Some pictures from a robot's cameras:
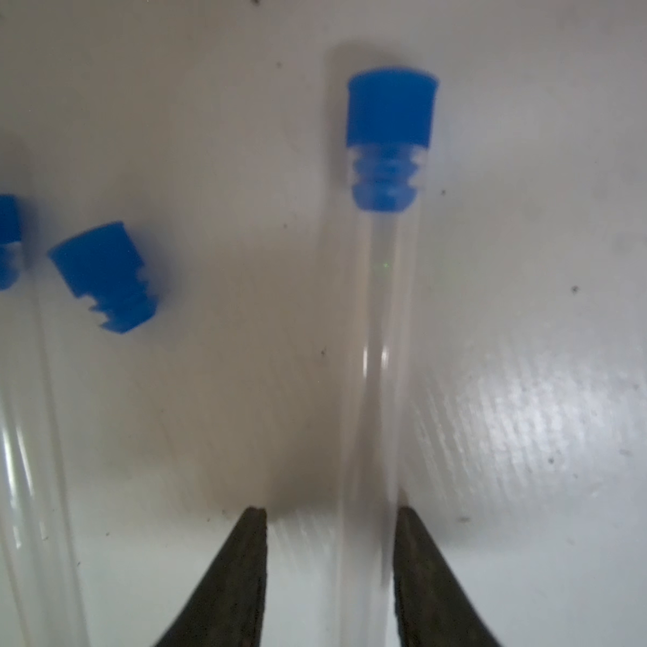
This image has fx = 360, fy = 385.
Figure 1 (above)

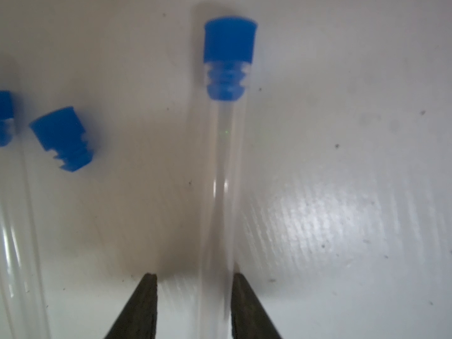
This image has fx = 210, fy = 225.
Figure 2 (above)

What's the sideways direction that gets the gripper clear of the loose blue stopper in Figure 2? Right.
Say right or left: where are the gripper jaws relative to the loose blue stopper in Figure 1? Right.
